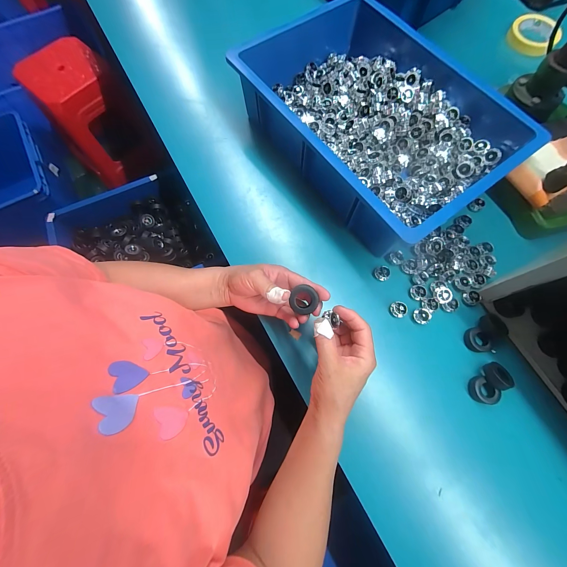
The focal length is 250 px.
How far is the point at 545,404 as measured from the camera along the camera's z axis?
383 millimetres

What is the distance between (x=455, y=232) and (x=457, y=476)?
1.238 feet

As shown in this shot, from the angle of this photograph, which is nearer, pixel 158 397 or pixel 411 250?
pixel 158 397

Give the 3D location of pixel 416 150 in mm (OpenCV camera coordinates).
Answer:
(251, -250, 477)

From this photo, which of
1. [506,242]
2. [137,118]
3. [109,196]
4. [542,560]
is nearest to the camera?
[542,560]

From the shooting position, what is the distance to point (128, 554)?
0.155 m

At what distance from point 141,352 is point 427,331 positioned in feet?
1.327

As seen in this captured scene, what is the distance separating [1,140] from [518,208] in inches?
87.04

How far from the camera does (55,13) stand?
157.5 centimetres

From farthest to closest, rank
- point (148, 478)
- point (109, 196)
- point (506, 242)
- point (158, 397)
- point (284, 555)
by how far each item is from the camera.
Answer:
point (109, 196) > point (506, 242) > point (284, 555) > point (158, 397) > point (148, 478)

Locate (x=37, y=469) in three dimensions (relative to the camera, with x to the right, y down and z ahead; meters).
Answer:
(-0.139, 0.105, 0.143)

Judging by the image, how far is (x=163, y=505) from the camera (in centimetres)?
18.3

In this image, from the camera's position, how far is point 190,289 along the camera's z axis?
367 millimetres

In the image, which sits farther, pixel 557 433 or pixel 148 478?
pixel 557 433

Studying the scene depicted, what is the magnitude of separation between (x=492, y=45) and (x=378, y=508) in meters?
1.026

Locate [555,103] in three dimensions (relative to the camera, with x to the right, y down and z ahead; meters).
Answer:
(0.525, -0.347, 0.489)

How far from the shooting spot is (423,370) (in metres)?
0.396

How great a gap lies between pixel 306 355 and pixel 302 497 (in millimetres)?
170

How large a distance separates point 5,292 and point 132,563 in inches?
8.08

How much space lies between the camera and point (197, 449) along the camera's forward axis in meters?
0.223

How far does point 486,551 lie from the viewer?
1.038 feet

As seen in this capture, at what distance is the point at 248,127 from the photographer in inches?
21.46

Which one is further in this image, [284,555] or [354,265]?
[354,265]
